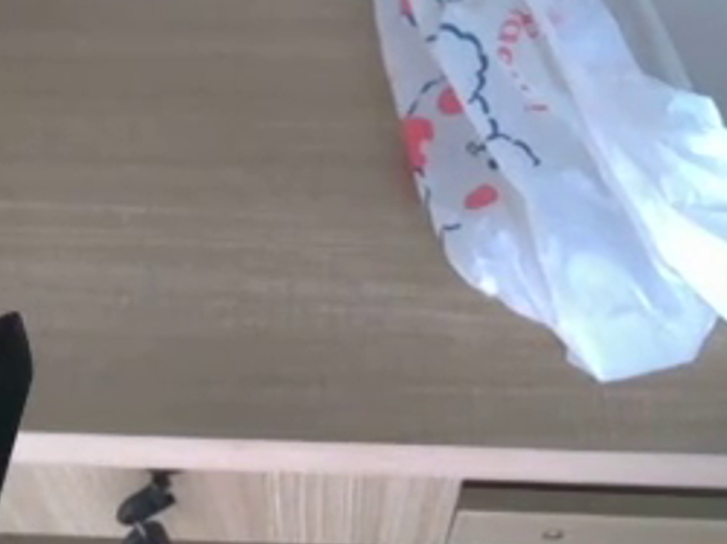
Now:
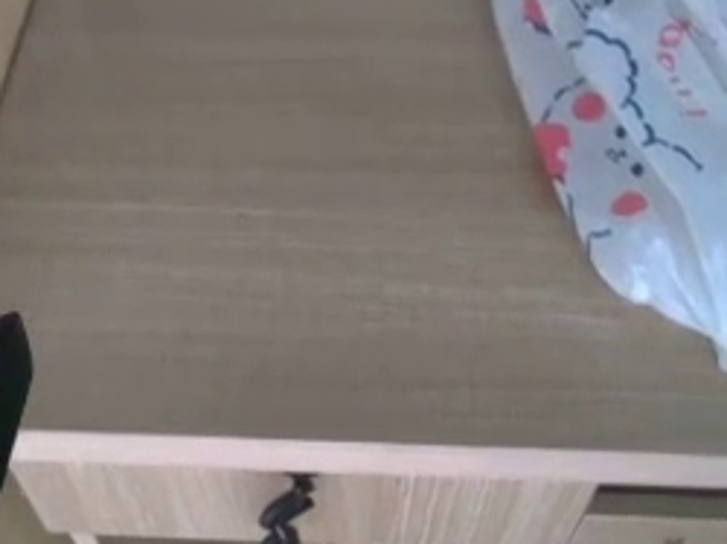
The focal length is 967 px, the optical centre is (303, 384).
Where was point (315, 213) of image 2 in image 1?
[181, 210]
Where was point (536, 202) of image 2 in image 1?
[401, 196]
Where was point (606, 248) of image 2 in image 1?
[456, 242]
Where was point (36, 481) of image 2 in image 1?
out of view
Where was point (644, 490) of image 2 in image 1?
[508, 485]
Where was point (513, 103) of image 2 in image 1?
[385, 97]
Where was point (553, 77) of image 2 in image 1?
[422, 71]
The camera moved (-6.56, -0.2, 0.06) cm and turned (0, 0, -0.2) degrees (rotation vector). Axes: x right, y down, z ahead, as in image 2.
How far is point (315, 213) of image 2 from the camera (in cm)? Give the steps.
Match in image 1: (181, 210)
Lens distortion: small
Corrected for the turn = (181, 210) rotated by (0, 0, 0.2) degrees = (182, 210)
Parallax in x = 182 − 315 = -133 px
Pixels from centre = 182 − 303 = -121 px
Depth = (focal length × move right − pixels from centre × move ahead) / parallax = (967 × (-6.56) − (-121) × 0.06) / (-133) = (-6343.52 − (-7.26)) / (-133) = -6336.26 / (-133) = 47.6 cm
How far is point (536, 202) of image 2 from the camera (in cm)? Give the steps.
Match in image 1: (401, 196)
Lens distortion: small
Corrected for the turn = (401, 196) rotated by (0, 0, 0.2) degrees = (402, 196)
Parallax in x = 402 − 536 = -134 px
Pixels from centre = 402 − 303 = 99 px
Depth = (focal length × move right − pixels from centre × move ahead) / parallax = (967 × (-6.56) − 99 × 0.06) / (-134) = (-6343.52 − 5.94) / (-134) = -6349.46 / (-134) = 47.4 cm
